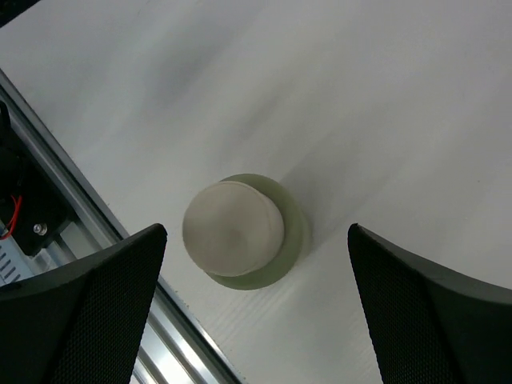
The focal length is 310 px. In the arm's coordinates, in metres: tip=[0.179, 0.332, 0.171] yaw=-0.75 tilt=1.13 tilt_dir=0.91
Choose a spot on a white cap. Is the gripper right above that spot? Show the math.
White cap: at (234, 227)
Going straight down, the gripper lands at: (257, 229)
Gap right in the picture ~ -0.010 m
Gap up in the picture ~ 0.000 m
Picture right, in the arm's axes = (cos(yaw), sin(yaw)) = (cos(-0.75), sin(-0.75)) = (0.732, -0.682)
Picture up, in the arm's axes = (-sin(yaw), cos(yaw)) = (0.682, 0.732)
Move = gap right * picture right + gap up * picture up = -0.010 * (0.732, -0.682) + 0.000 * (0.682, 0.732) = (-0.007, 0.007) m
Target = tip + move = (0.179, 0.332) + (-0.007, 0.007) = (0.172, 0.339) m
Distance to move = sqrt((-0.007)**2 + 0.007**2) = 0.010 m
Lined up (within 0.02 m)? 0.010 < 0.02, so yes
